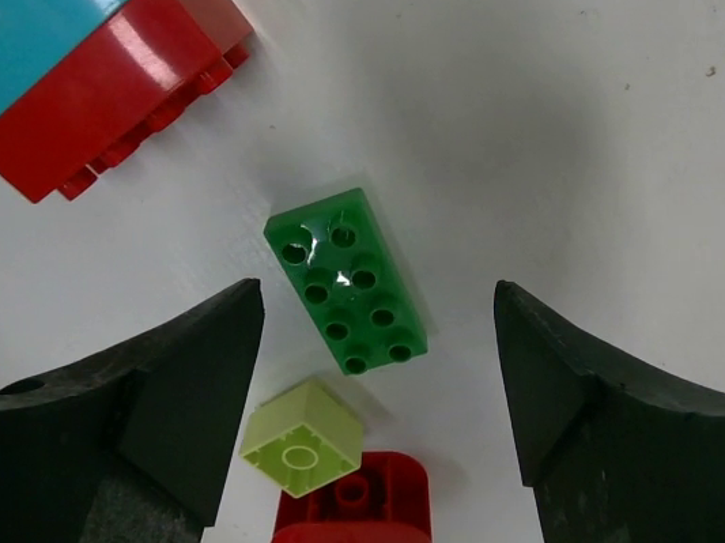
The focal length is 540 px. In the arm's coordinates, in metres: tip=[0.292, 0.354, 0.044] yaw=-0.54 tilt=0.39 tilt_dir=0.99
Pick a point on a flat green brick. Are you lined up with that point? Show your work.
Flat green brick: pixel (347, 283)
Spot straight below the gripper: (377, 264)
Error right in the image ≈ -0.009 m
Error up in the image ≈ -0.008 m
Image right, in the arm's axes = (cos(yaw), sin(yaw)) = (cos(-0.54), sin(-0.54)) = (0.858, -0.514)
Image up, in the arm's axes = (-sin(yaw), cos(yaw)) = (0.514, 0.858)
Move = error right × image right + error up × image up = -0.009 × (0.858, -0.514) + (-0.008) × (0.514, 0.858) = (-0.012, -0.002) m
Target = tip + move = (0.292, 0.354) + (-0.012, -0.002) = (0.280, 0.352) m
Distance to move = √((-0.012)² + (-0.002)²) = 0.012 m
Lined up (within 0.02 m)? 0.012 < 0.02, so yes
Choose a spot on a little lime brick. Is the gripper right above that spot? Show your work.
Little lime brick: pixel (301, 453)
Spot straight below the gripper: (377, 264)
Error right in the image ≈ -0.029 m
Error up in the image ≈ -0.079 m
Image right, in the arm's axes = (cos(yaw), sin(yaw)) = (cos(-0.54), sin(-0.54)) = (0.858, -0.514)
Image up, in the arm's axes = (-sin(yaw), cos(yaw)) = (0.514, 0.858)
Move = error right × image right + error up × image up = -0.029 × (0.858, -0.514) + (-0.079) × (0.514, 0.858) = (-0.065, -0.053) m
Target = tip + move = (0.292, 0.354) + (-0.065, -0.053) = (0.227, 0.301) m
Distance to move = √((-0.065)² + (-0.053)²) = 0.084 m
Lined up (within 0.02 m)? 0.084 ≥ 0.02, so no
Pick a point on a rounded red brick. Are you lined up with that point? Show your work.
Rounded red brick: pixel (351, 520)
Spot straight below the gripper: (377, 264)
Error right in the image ≈ -0.011 m
Error up in the image ≈ -0.102 m
Image right, in the arm's axes = (cos(yaw), sin(yaw)) = (cos(-0.54), sin(-0.54)) = (0.858, -0.514)
Image up, in the arm's axes = (-sin(yaw), cos(yaw)) = (0.514, 0.858)
Move = error right × image right + error up × image up = -0.011 × (0.858, -0.514) + (-0.102) × (0.514, 0.858) = (-0.062, -0.082) m
Target = tip + move = (0.292, 0.354) + (-0.062, -0.082) = (0.230, 0.272) m
Distance to move = √((-0.062)² + (-0.082)²) = 0.103 m
Lined up (within 0.02 m)? 0.103 ≥ 0.02, so no
